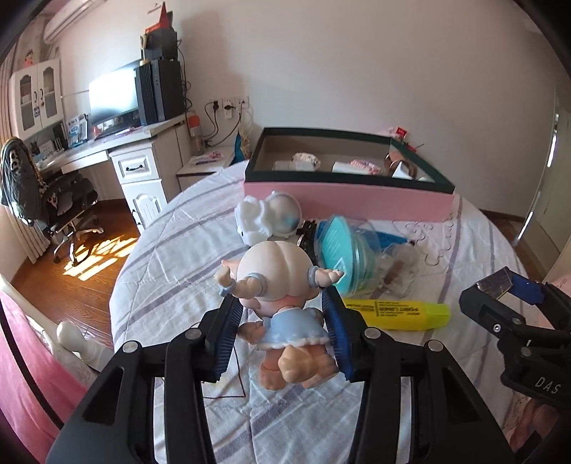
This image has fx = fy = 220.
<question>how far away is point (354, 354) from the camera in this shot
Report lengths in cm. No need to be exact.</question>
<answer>7 cm</answer>
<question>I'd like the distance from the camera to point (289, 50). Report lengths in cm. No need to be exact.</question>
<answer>98 cm</answer>
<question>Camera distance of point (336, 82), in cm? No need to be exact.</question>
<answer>109 cm</answer>
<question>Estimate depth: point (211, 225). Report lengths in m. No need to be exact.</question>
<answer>0.25 m</answer>
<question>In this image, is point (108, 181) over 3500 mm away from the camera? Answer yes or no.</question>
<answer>No</answer>
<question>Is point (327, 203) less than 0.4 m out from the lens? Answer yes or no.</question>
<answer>Yes</answer>
